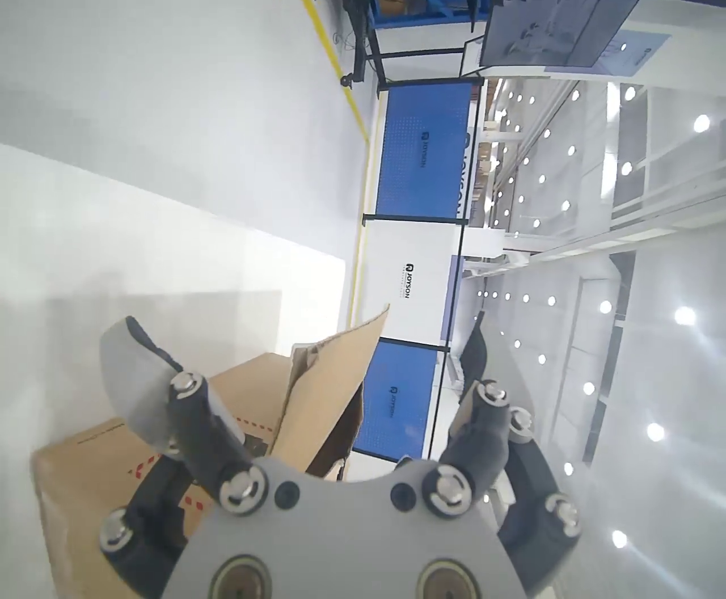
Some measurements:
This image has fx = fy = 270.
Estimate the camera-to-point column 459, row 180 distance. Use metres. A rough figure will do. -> 2.8 metres
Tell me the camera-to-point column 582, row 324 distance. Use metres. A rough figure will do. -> 5.3 metres
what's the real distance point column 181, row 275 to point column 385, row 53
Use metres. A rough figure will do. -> 3.2 metres
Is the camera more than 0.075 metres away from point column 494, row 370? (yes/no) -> yes
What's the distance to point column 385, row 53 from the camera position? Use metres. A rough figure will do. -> 2.4 metres
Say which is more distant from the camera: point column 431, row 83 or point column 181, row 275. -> point column 431, row 83
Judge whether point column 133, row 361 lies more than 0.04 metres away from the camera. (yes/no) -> yes
